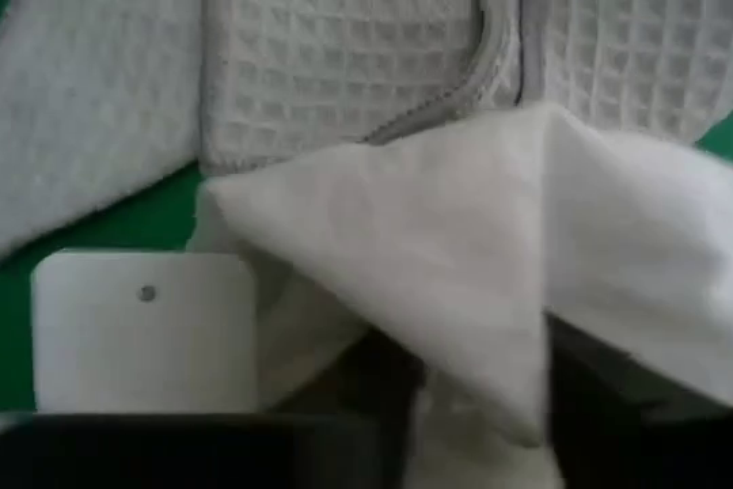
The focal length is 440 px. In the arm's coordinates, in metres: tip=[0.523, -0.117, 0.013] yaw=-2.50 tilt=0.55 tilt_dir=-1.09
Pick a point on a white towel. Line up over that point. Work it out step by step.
White towel: at (485, 294)
Spot straight below the gripper: (471, 321)
Error right in the picture ≈ -0.003 m
Error up in the picture ≈ 0.004 m
Picture right, in the arm's axes = (cos(yaw), sin(yaw)) = (cos(-2.50), sin(-2.50)) = (-0.801, -0.598)
Picture up, in the arm's axes = (-sin(yaw), cos(yaw)) = (0.598, -0.801)
Move = error right × picture right + error up × picture up = -0.003 × (-0.801, -0.598) + 0.004 × (0.598, -0.801) = (0.005, -0.001) m
Target = tip + move = (0.523, -0.117) + (0.005, -0.001) = (0.528, -0.118) m
Length of the move = √(0.005² + (-0.001)²) = 0.005 m
Lined up before moving (within 0.02 m)? 0.005 < 0.02, so yes
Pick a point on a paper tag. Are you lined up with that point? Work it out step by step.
Paper tag: at (143, 326)
Spot straight below the gripper: (471, 321)
Error right in the picture ≈ -0.066 m
Error up in the picture ≈ -0.002 m
Picture right, in the arm's axes = (cos(yaw), sin(yaw)) = (cos(-2.50), sin(-2.50)) = (-0.801, -0.598)
Picture up, in the arm's axes = (-sin(yaw), cos(yaw)) = (0.598, -0.801)
Move = error right × picture right + error up × picture up = -0.066 × (-0.801, -0.598) + (-0.002) × (0.598, -0.801) = (0.052, 0.041) m
Target = tip + move = (0.523, -0.117) + (0.052, 0.041) = (0.575, -0.076) m
Length of the move = √(0.052² + 0.041²) = 0.066 m
Lined up (within 0.02 m)? 0.066 ≥ 0.02, so no
